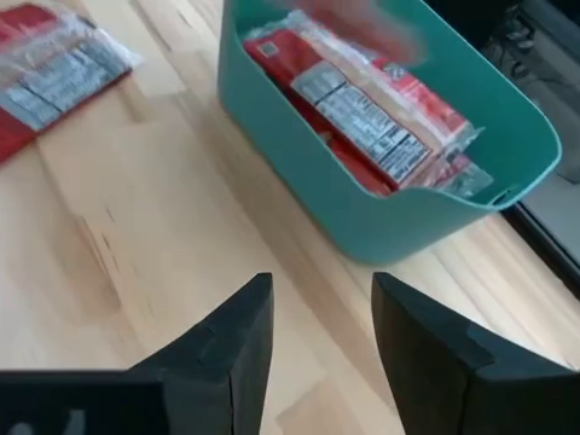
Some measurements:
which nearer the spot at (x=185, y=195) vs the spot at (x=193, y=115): The spot at (x=185, y=195)
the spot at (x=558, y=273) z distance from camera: 407 millimeters
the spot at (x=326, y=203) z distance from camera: 300 millimeters
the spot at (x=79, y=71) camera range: 318 millimeters
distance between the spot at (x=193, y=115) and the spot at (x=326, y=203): 146 millimeters
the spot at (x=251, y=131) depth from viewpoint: 334 millimeters
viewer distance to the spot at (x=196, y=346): 64 millimeters
